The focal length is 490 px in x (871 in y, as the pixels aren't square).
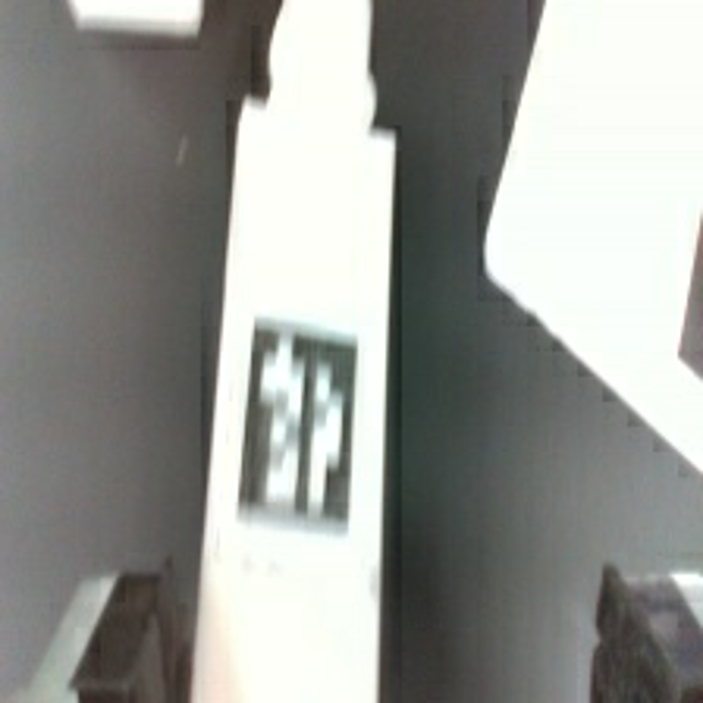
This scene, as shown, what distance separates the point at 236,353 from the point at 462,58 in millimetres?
85

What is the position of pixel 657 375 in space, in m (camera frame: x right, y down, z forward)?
(0.080, 0.004, 0.132)

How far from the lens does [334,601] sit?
86mm

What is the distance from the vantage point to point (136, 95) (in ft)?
0.42

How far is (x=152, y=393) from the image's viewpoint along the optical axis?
0.12 m

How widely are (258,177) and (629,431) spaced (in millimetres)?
100

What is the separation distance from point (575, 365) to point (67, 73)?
0.452ft

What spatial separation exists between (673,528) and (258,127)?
0.12m

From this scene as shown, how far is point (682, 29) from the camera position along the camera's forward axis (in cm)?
14.8

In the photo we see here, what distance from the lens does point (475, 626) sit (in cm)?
11.7

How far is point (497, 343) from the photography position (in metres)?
0.13

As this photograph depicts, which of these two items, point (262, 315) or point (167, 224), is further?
point (167, 224)

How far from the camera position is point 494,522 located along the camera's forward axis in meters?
0.12

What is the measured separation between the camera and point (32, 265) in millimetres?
119

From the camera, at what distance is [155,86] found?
12.9cm

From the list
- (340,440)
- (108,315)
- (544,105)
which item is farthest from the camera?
(544,105)

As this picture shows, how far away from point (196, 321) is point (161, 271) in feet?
0.04

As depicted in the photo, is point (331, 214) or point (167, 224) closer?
point (331, 214)

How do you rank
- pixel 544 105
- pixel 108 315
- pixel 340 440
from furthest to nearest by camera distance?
pixel 544 105
pixel 108 315
pixel 340 440

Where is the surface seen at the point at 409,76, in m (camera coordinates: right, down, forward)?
(0.015, -0.042, 0.137)

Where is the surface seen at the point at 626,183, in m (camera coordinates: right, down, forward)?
(0.075, -0.026, 0.139)

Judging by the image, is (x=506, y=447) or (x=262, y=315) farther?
(x=506, y=447)

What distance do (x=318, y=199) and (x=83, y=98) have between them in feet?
0.23
